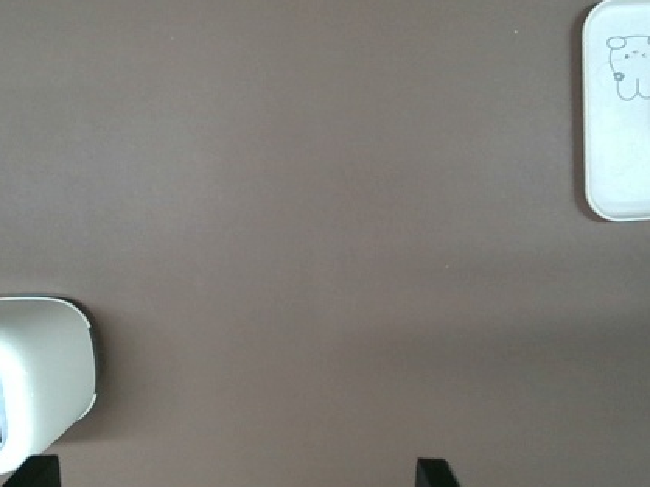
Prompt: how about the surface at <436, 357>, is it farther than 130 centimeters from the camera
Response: Nope.

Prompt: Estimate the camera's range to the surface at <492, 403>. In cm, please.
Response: 64.3 centimeters.

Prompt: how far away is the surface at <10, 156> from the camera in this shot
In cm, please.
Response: 59.8 centimeters.

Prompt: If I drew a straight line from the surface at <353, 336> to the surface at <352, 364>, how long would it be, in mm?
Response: 30 millimeters.

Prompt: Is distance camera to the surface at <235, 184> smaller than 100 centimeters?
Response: Yep.

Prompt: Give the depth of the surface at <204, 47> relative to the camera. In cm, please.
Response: 60.6 centimeters.

